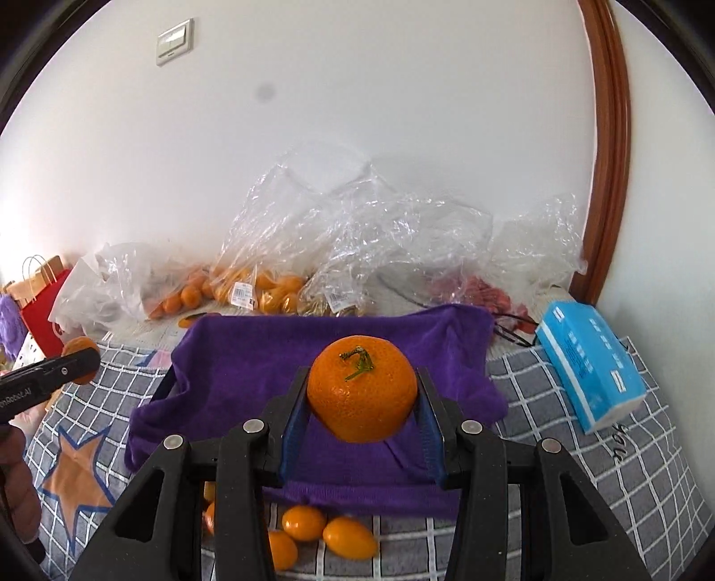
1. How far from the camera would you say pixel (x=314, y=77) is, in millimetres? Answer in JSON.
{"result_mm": 308}
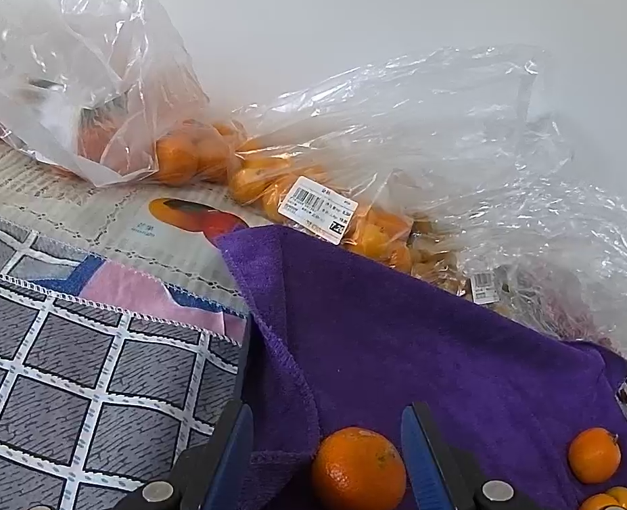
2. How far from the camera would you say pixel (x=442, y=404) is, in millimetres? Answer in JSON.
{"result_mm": 236}
